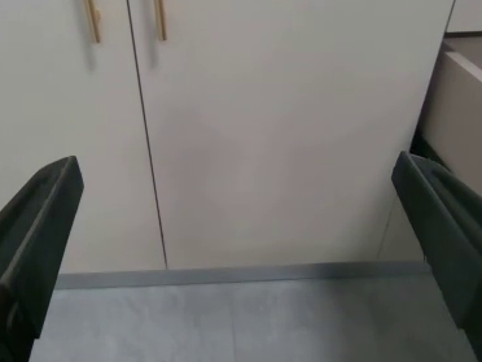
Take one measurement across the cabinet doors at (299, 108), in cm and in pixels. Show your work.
True size ≈ 40.4 cm
Edges: (145, 108), (419, 108)
Size in pixels = 419 - 145 = 274 px
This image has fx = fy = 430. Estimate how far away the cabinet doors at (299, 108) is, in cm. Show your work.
Depth = focal length × true size / size in pixels = 430 × 40.4 / 274 = 63.4 cm
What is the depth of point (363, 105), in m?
0.621
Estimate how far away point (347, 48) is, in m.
0.567
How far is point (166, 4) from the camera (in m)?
0.527
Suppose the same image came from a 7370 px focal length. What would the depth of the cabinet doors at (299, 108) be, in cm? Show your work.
Depth = focal length × true size / size in pixels = 7370 × 40.4 / 274 = 1086.7 cm
